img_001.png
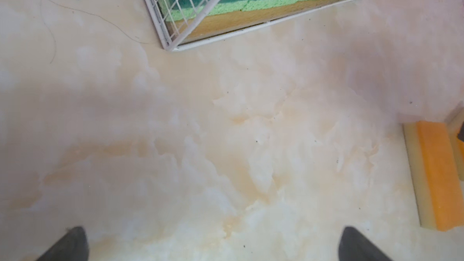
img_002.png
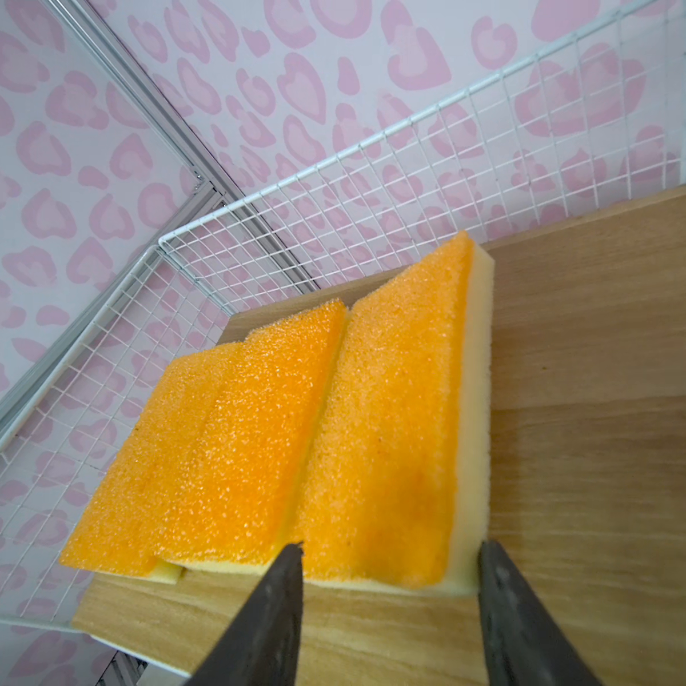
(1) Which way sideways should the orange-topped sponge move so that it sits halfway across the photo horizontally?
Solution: Right.
